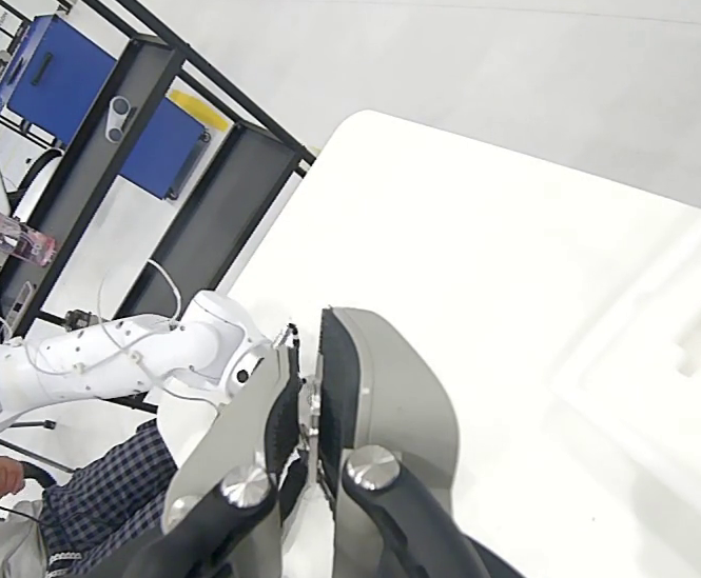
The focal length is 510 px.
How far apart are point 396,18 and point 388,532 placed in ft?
6.825

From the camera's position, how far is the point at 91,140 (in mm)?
1192

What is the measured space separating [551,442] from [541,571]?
10.8 centimetres

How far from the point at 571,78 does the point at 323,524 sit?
4.203ft

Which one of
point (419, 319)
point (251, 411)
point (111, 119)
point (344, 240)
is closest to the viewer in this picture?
point (251, 411)

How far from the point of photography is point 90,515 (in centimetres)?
88.2

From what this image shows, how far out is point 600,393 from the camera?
1.298 feet

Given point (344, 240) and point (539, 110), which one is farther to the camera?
point (539, 110)

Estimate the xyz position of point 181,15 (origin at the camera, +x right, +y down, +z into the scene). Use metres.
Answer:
(-1.070, -1.717, 3.242)

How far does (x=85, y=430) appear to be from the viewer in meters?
2.077

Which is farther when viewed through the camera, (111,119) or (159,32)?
(111,119)

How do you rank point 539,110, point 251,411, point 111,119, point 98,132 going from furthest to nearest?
1. point 539,110
2. point 98,132
3. point 111,119
4. point 251,411

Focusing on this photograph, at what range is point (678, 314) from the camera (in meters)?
0.393

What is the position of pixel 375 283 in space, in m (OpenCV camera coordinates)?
(0.027, -0.008, 0.631)

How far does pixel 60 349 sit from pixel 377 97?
58.17 inches

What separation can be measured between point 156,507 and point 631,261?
78.5cm

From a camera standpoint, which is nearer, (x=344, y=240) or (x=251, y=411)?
(x=251, y=411)

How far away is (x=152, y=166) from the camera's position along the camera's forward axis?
6.853 feet

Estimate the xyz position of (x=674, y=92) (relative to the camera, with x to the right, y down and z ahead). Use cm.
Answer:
(71.4, -43.9, 116.3)

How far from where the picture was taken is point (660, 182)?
109.2 centimetres

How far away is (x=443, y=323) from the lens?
1.807ft

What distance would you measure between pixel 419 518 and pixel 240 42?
286.5 centimetres

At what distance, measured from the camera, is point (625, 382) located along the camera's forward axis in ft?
1.283
